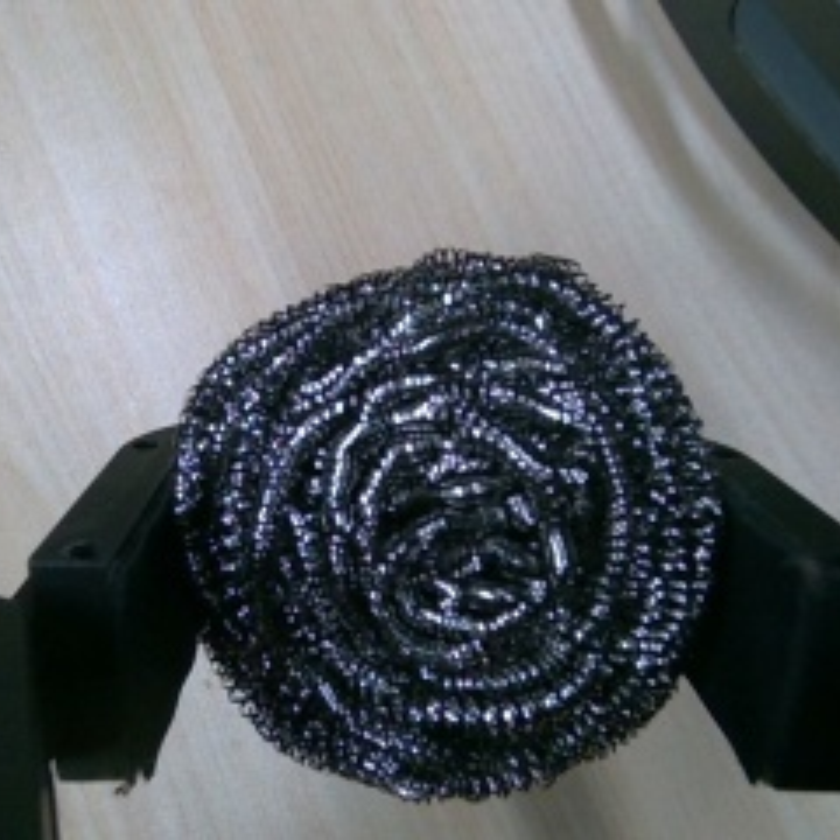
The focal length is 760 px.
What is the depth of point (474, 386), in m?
0.06
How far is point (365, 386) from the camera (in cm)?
6.2
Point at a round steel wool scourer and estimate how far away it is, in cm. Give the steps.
Pixel: (449, 509)
Edge pixels: (398, 271), (507, 788)
Size in pixels = sqrt((507 - 398)**2 + (788 - 271)**2) = 528 px
Physical size ~ 4.6 cm
Distance = focal length * physical size / size in pixels = 760 * 4.6 / 528 = 6.6 cm
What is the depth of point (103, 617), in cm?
6.4
